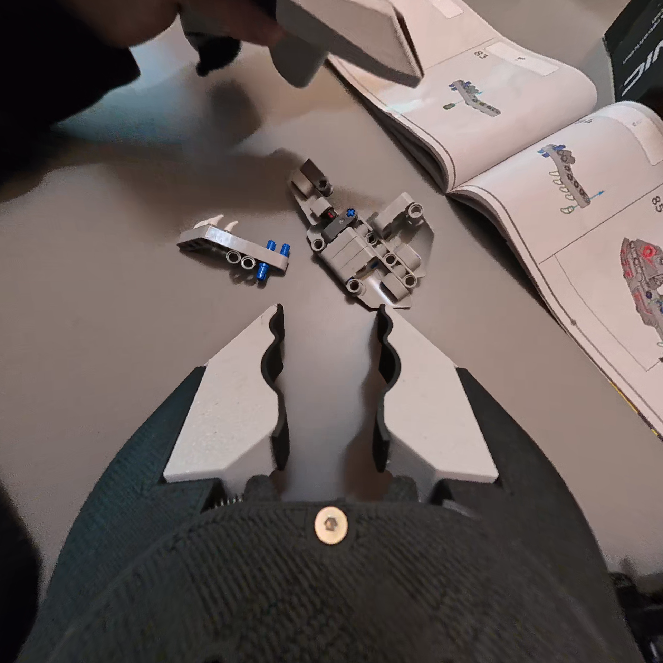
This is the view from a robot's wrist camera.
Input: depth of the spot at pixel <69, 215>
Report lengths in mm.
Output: 171mm.
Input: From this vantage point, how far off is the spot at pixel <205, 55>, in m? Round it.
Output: 0.18m.
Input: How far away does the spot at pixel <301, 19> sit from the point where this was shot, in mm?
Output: 107mm.
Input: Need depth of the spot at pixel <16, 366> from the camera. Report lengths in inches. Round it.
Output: 6in.
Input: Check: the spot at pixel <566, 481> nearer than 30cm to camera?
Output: Yes.
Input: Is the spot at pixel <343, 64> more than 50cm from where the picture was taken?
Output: No.
